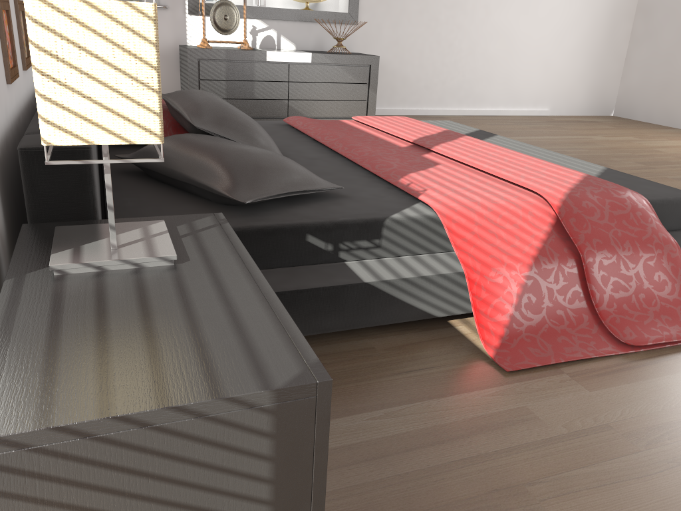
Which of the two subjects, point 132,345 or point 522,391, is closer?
point 132,345

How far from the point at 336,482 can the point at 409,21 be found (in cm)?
555

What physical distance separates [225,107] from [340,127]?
3.24ft

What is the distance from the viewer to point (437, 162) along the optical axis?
7.88 feet

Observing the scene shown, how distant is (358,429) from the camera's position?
1.30 meters

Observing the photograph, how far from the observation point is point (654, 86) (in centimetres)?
671

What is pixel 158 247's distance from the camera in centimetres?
105

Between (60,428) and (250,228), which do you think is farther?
(250,228)

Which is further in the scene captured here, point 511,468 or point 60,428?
point 511,468

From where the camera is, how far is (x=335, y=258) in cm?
172

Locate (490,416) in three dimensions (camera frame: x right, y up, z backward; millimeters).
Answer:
(349, -376, -1373)

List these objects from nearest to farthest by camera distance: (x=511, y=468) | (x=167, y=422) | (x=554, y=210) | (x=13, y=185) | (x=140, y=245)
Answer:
(x=167, y=422) → (x=140, y=245) → (x=511, y=468) → (x=13, y=185) → (x=554, y=210)

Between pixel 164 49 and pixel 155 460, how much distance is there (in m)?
5.11

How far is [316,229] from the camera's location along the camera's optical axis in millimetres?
1664

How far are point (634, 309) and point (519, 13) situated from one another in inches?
212

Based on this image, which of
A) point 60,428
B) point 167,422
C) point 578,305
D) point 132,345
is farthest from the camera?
point 578,305

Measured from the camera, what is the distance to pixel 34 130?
1.34 m

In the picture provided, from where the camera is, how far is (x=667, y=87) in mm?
6555

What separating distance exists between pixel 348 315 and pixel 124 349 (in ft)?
2.92

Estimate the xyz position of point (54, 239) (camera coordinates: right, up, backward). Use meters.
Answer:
(-0.51, 0.03, -1.06)

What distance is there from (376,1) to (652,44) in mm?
3334

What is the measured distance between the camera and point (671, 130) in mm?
6321

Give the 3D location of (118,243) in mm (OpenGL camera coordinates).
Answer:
(-397, 21, -1052)
